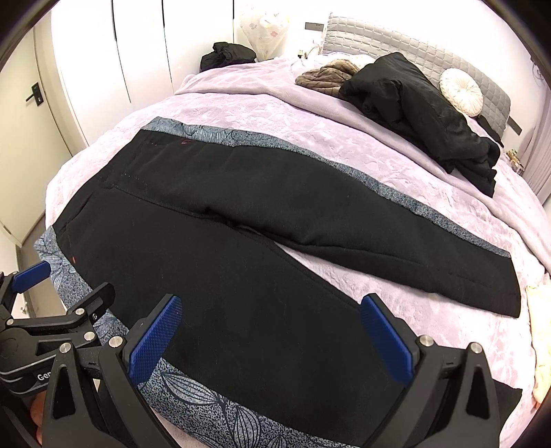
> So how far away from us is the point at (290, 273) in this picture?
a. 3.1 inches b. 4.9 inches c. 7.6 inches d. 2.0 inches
c
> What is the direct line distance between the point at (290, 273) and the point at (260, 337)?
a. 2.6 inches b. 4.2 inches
a
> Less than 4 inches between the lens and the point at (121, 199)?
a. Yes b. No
b
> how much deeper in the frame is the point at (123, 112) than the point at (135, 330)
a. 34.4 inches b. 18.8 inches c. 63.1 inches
a
